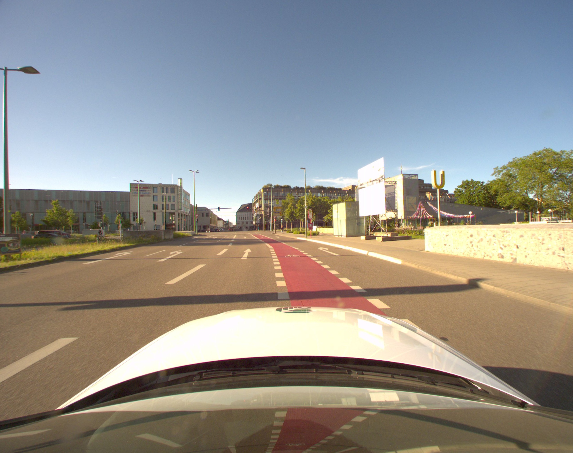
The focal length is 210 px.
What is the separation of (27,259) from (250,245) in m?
11.7

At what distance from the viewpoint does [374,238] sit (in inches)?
813

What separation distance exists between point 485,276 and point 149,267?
10.9m

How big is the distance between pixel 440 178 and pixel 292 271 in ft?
34.6

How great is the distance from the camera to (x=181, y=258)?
10.5 metres

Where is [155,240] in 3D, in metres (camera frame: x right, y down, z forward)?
(-13.01, 1.46, 20.57)

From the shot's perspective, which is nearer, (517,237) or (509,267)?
(509,267)

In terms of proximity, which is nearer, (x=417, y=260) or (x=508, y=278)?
(x=508, y=278)

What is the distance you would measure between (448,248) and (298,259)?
23.8 feet

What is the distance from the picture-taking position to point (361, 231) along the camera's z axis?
25.6m

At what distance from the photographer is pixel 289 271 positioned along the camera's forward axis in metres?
7.27

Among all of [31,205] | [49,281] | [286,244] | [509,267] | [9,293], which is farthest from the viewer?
[31,205]

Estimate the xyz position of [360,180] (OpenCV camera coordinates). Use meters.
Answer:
(6.94, -4.38, 21.36)

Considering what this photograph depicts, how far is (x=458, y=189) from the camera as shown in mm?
76156

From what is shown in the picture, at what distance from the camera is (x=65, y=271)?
7.28 meters

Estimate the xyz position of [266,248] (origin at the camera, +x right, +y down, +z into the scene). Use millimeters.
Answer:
(-1632, 1610, 14789)

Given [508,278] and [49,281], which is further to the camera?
[49,281]

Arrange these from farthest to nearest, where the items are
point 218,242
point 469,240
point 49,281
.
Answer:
point 218,242 > point 469,240 > point 49,281

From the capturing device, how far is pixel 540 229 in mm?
7164

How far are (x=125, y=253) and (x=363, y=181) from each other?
19455 millimetres

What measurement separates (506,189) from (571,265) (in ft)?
278

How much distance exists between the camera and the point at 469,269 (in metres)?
6.57

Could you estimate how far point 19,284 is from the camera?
225 inches
